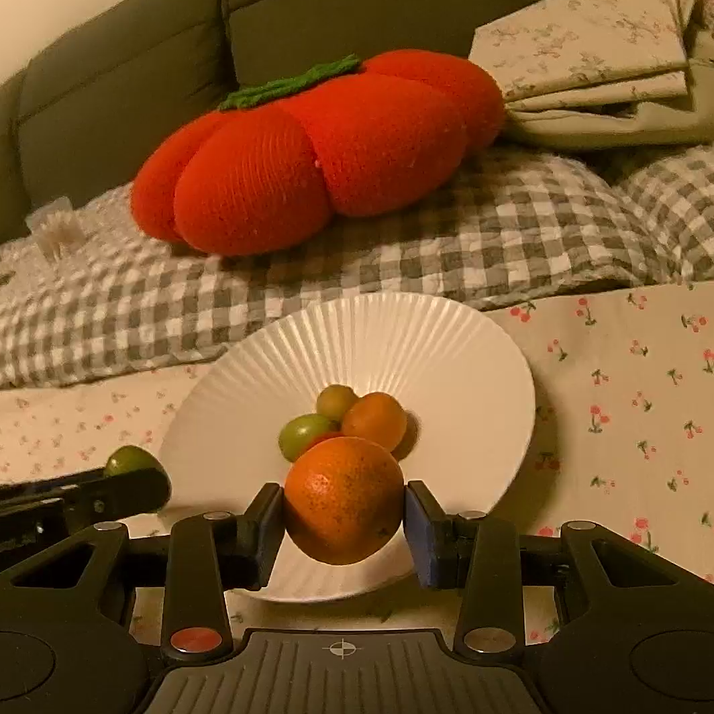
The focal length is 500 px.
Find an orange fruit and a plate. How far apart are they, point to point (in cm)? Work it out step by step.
Orange fruit: at (345, 486), depth ≈ 13.0 cm
Plate: at (453, 368), depth ≈ 28.7 cm
Difference in the image plane ≈ 7.1 cm
Depth difference = 28.7 - 13.0 = 15.7 cm
Straight-line distance = sqrt(difference in the image plane^2 + depth difference^2) = sqrt(7.1^2 + 15.7^2) = 17.2 cm
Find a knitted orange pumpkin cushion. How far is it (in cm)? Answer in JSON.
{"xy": [349, 137], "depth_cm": 33.2}
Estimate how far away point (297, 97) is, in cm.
37.6
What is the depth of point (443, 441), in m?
0.265
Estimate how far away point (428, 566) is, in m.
0.096
